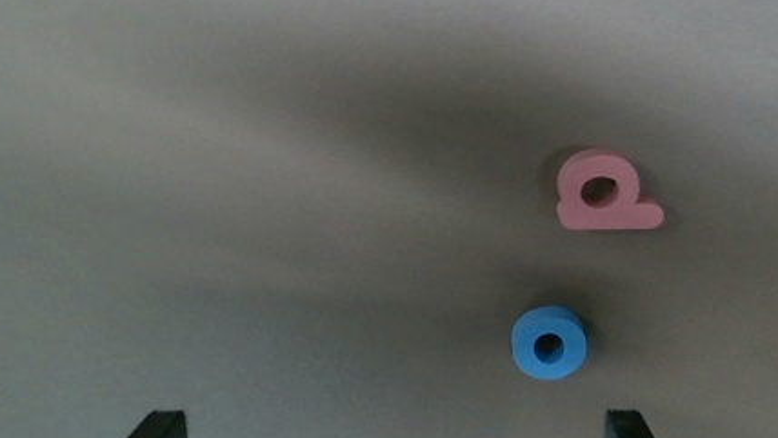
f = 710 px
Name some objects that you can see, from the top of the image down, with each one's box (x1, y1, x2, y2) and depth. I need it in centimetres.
- pink foam letter: [556, 149, 663, 231], 21.7 cm
- blue foam ring: [511, 305, 587, 380], 24.0 cm

